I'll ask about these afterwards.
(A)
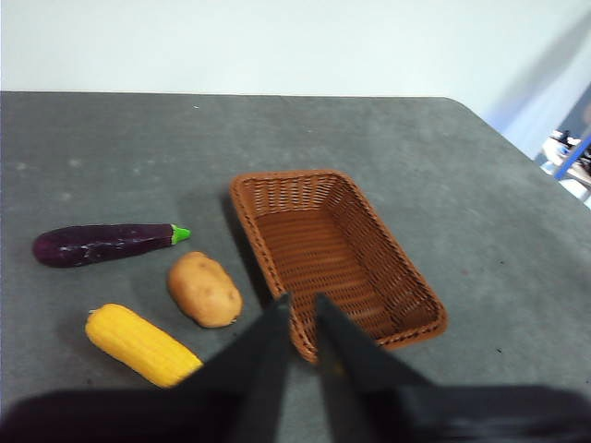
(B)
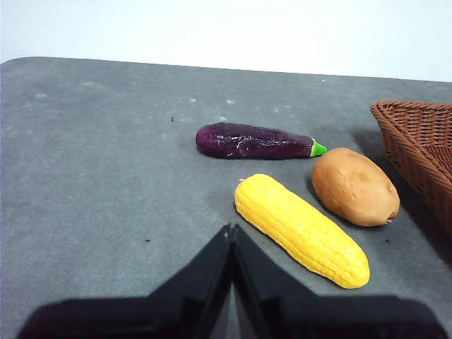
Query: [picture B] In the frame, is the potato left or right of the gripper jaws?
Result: Right
